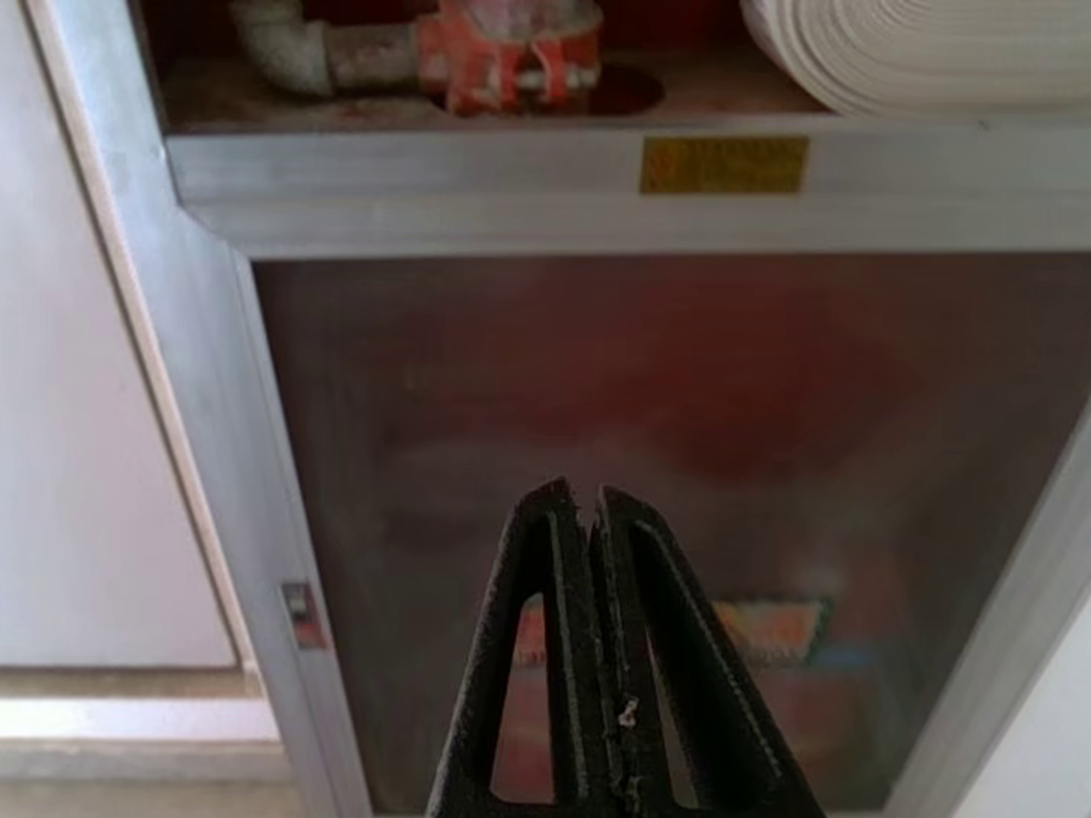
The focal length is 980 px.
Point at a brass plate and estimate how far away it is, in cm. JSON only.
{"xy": [724, 162], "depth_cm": 55.6}
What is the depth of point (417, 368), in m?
0.66
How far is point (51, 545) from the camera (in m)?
1.09
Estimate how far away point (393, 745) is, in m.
0.98
